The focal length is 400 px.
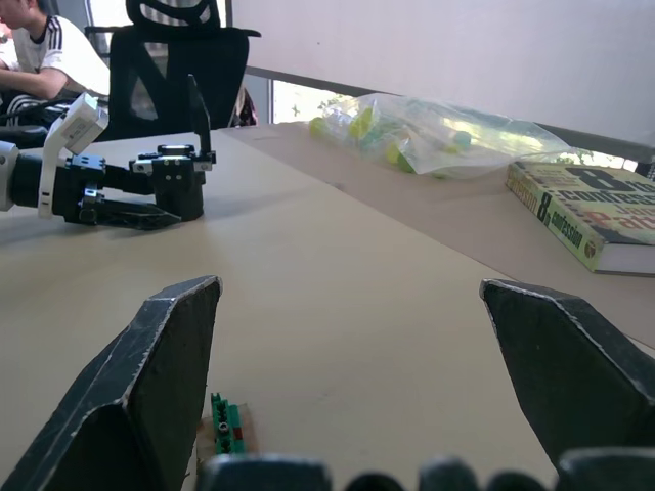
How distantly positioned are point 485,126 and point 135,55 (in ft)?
3.27

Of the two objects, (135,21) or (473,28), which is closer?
(473,28)

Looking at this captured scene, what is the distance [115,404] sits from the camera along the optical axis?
56 millimetres

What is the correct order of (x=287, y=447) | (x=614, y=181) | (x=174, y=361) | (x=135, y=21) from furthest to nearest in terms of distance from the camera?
(x=135, y=21)
(x=614, y=181)
(x=287, y=447)
(x=174, y=361)

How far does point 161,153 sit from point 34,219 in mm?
145

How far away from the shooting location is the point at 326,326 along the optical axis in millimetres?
281

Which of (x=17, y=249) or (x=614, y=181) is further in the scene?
(x=614, y=181)

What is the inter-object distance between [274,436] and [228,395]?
37 mm

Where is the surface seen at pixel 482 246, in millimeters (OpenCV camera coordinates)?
(154, 1, 401)

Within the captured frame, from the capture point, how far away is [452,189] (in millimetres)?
548

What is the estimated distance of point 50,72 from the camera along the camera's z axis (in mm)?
1390

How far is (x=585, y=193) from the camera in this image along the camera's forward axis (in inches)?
17.97

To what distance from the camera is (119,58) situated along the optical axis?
1.14m

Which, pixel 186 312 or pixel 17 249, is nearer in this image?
pixel 186 312

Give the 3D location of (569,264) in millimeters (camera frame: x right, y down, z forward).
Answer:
(227, 18, 375)

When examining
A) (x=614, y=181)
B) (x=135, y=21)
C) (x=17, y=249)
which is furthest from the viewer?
(x=135, y=21)

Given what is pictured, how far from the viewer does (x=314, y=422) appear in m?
0.21

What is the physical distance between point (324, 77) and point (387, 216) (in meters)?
0.92

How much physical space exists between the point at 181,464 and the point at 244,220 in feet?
1.19

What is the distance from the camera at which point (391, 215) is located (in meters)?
0.46

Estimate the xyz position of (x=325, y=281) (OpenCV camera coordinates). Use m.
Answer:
(-0.002, 0.030, 0.330)

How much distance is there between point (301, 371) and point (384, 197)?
0.31 meters

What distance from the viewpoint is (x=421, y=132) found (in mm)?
619
